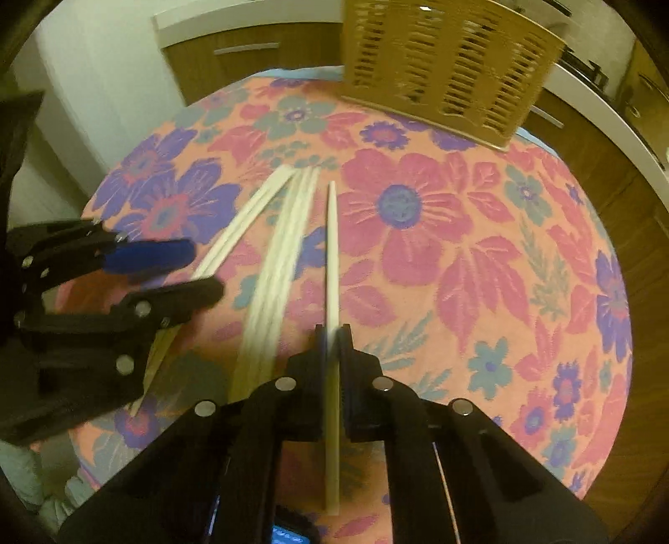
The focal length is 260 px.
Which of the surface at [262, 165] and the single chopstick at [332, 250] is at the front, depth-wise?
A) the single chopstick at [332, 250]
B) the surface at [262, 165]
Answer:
A) the single chopstick at [332, 250]
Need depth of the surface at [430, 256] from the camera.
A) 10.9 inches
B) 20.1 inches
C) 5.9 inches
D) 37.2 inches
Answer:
C) 5.9 inches
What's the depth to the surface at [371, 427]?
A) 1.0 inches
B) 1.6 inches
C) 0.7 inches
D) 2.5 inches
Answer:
D) 2.5 inches
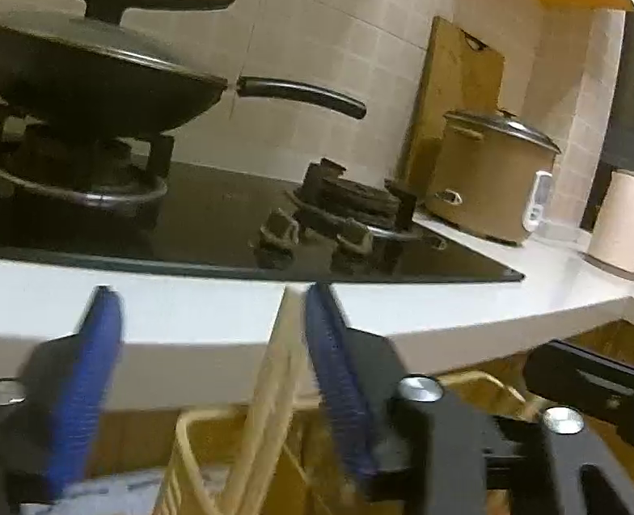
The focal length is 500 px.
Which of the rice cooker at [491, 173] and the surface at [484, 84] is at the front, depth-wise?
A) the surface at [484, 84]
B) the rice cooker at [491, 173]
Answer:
B) the rice cooker at [491, 173]
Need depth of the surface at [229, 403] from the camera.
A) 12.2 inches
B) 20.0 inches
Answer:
A) 12.2 inches
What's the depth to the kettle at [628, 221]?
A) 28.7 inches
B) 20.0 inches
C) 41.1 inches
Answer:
C) 41.1 inches
